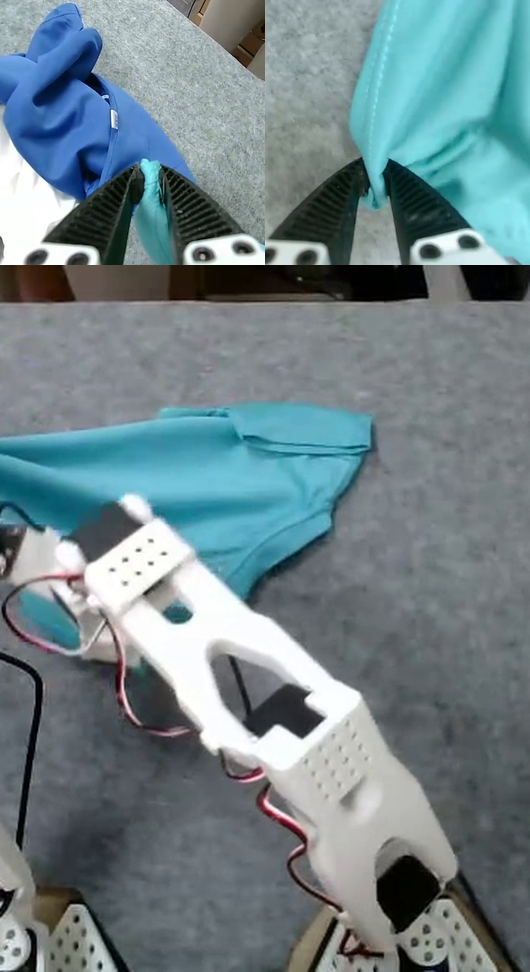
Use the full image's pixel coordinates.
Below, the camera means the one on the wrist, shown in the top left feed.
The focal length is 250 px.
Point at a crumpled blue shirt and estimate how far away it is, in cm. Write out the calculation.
Pixel: (56, 110)
Endpoints: (26, 161), (126, 93)
Span in pixels = √((126 - 26)² + (161 - 93)²) = 121 px
True span ≈ 9.7 cm
Distance from the camera = focal length × true span / span in pixels = 250 × 9.7 / 121 = 20.0 cm
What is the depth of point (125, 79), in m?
0.275
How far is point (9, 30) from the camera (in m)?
0.272
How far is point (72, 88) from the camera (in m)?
0.195
